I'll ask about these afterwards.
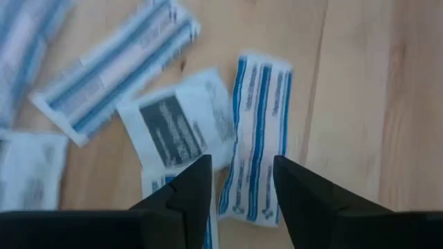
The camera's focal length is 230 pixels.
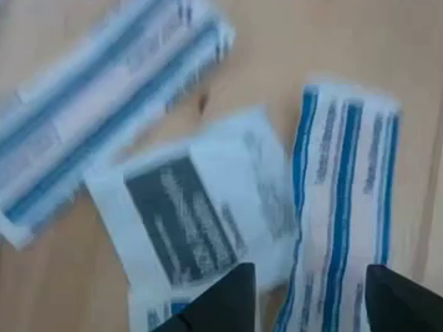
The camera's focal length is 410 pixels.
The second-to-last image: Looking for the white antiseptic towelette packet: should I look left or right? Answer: left
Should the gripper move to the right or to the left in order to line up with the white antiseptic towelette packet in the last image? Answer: left
